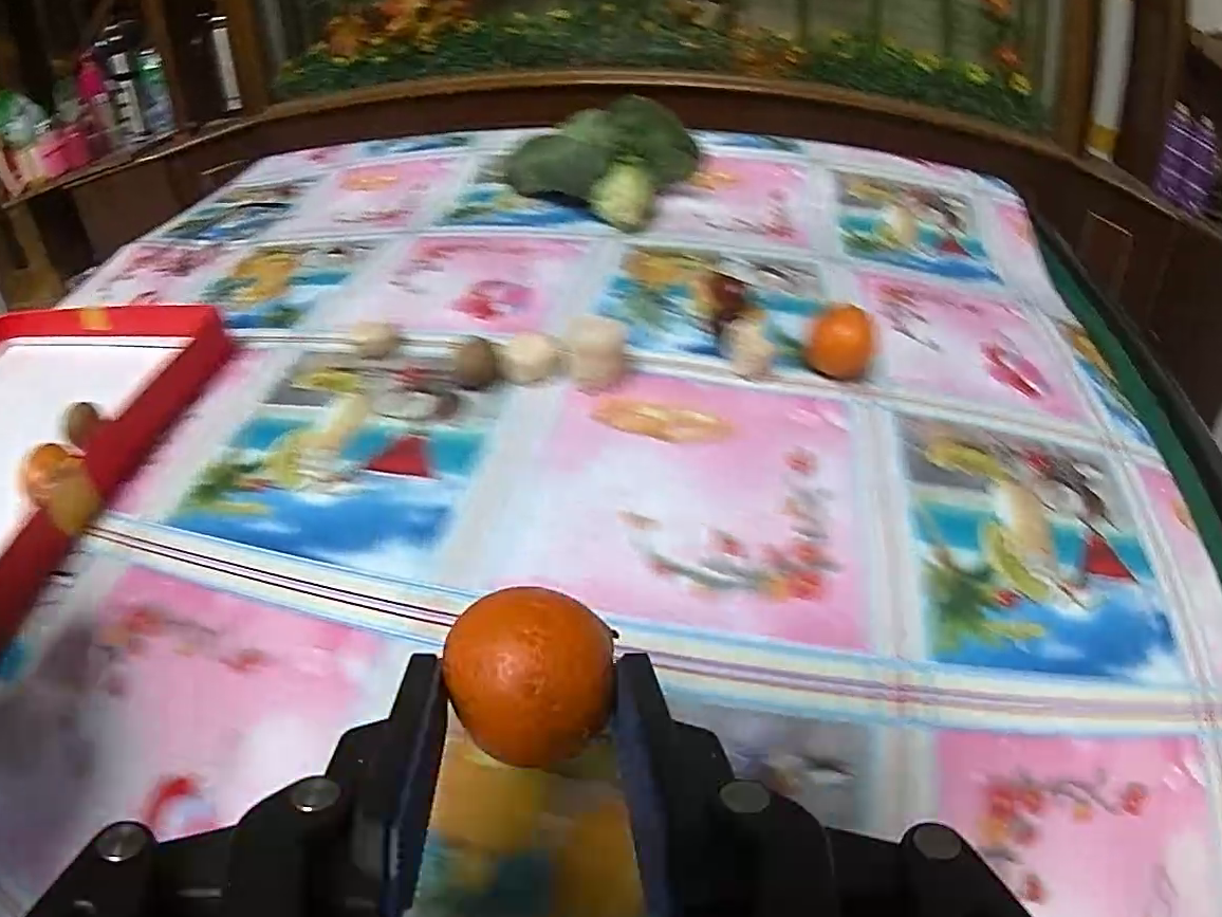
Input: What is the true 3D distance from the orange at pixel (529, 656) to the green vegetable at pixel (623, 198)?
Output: about 35.6 centimeters
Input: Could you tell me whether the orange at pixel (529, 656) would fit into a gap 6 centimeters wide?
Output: yes
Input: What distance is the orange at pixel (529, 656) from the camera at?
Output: about 10.3 centimeters
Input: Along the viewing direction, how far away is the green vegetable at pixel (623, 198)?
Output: about 37.5 centimeters
